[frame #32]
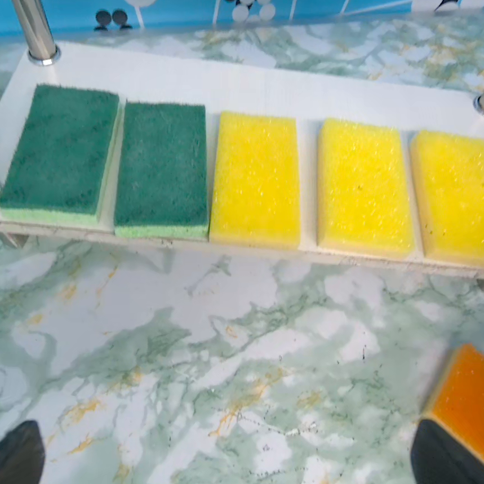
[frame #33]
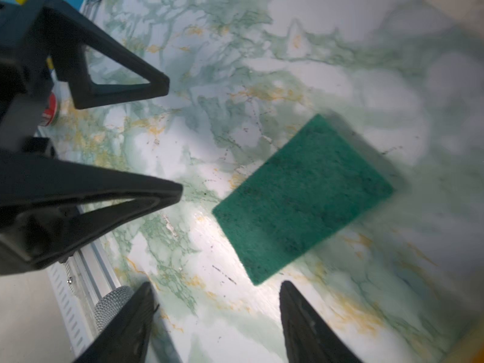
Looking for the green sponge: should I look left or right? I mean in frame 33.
right
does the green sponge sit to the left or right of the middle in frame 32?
left
